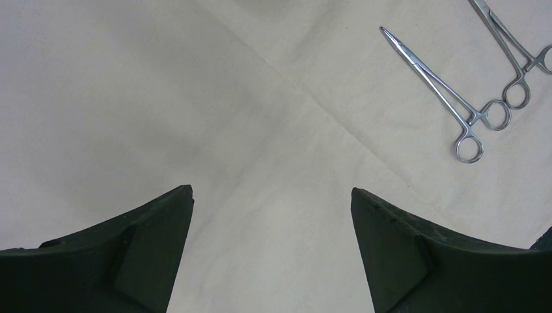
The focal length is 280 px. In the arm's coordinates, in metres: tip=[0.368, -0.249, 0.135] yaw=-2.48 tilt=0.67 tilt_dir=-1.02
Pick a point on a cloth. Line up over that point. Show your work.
Cloth: at (254, 99)
Spot straight below the gripper: (261, 152)
Offset right in the image ~ -0.006 m
Offset up in the image ~ 0.048 m
Image right, in the arm's axes = (cos(yaw), sin(yaw)) = (cos(-2.48), sin(-2.48)) = (-0.789, -0.614)
Image up, in the arm's axes = (-sin(yaw), cos(yaw)) = (0.614, -0.789)
Move = offset right * image right + offset up * image up = -0.006 * (-0.789, -0.614) + 0.048 * (0.614, -0.789) = (0.034, -0.034) m
New position = tip + move = (0.368, -0.249) + (0.034, -0.034) = (0.402, -0.283) m
Distance to move = sqrt(0.034**2 + (-0.034)**2) = 0.048 m
Lined up before moving (within 0.02 m)? 0.048 >= 0.02, so no
